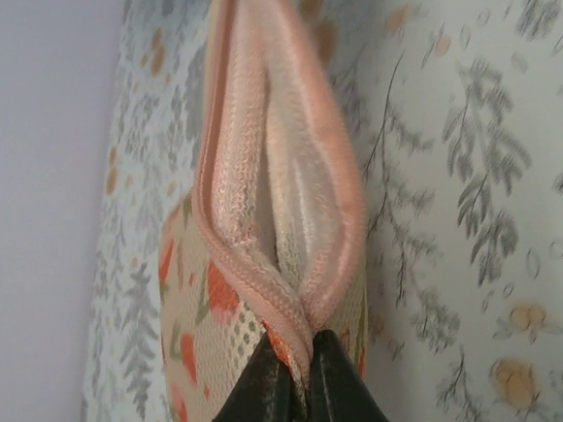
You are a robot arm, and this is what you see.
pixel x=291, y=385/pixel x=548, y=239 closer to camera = pixel x=291, y=385
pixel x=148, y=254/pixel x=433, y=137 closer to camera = pixel x=433, y=137
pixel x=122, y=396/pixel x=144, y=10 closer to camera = pixel x=122, y=396
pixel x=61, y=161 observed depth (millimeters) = 592
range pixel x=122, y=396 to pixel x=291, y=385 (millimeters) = 448
